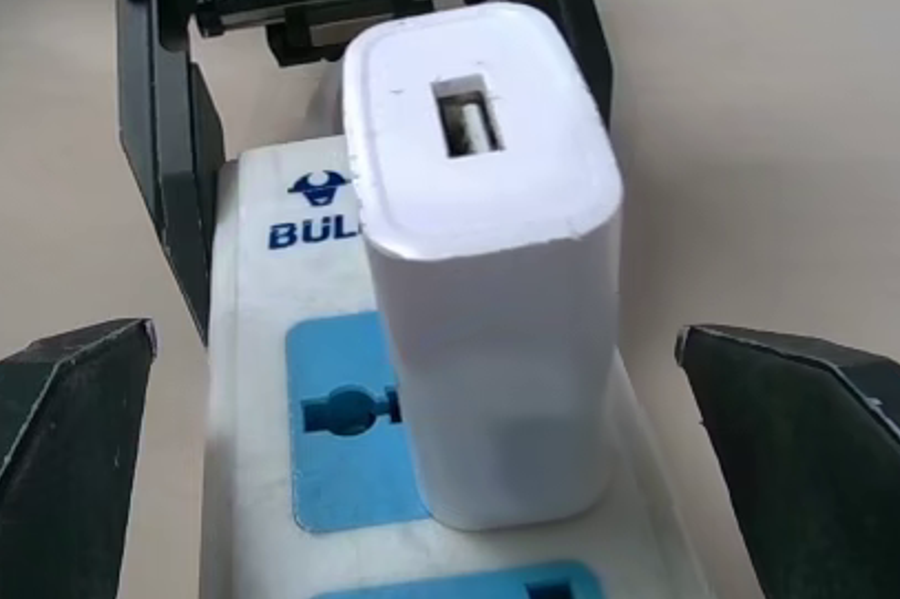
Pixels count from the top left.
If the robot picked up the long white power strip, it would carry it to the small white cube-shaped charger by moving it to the right in the frame.
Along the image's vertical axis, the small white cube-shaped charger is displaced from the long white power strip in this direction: up.
